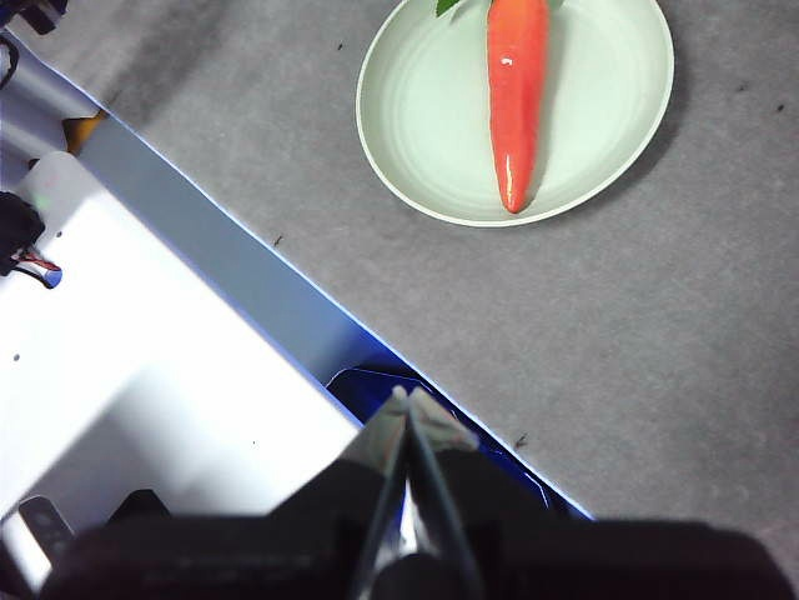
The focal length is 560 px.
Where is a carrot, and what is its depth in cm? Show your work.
Pixel: (517, 21)
Edge pixels: (491, 106), (539, 106)
Size in the image = 539 - 491 = 48 px
Physical size ≈ 3.0 cm
Depth = focal length × physical size / size in the image = 560 × 3.0 / 48 = 35.0 cm
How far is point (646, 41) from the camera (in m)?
0.347
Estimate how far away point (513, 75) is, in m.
0.351
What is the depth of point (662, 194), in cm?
33.7
